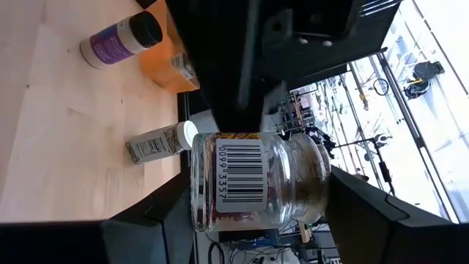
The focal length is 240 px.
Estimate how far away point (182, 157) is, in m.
0.52
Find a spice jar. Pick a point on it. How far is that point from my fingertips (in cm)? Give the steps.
Where the fingertips would meet: at (258, 173), depth: about 10.9 cm
Spice jar: at (259, 177), depth: about 8.8 cm
Forward = object depth - fingertip depth = 8.8 - 10.9 = -2.1 cm
Right of the fingertips: about -0.2 cm
Down from the fingertips: about -0.2 cm
Total distance = sqrt(forward^2 + right^2 + down^2) = sqrt((-2.1)^2 + (-0.2)^2 + (-0.2)^2) = 2.1 cm
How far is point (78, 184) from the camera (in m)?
0.28
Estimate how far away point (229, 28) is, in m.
0.09
